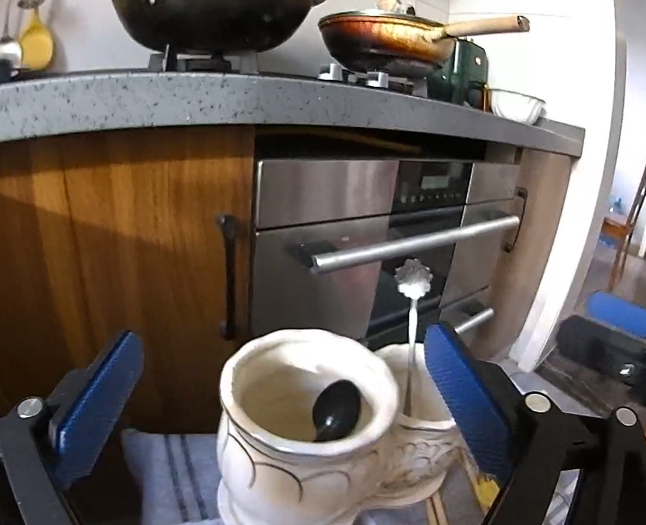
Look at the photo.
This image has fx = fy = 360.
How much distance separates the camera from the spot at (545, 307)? It's about 107.1 cm away.
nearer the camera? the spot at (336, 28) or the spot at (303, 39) That's the spot at (336, 28).
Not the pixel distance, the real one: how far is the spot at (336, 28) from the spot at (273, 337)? I'd say 69.2 cm.
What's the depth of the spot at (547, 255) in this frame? 101.9 cm or so.
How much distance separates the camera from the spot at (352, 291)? The depth is 51.5 cm.
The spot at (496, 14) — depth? It's roughly 95.3 cm from the lens.
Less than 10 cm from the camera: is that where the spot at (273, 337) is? No.
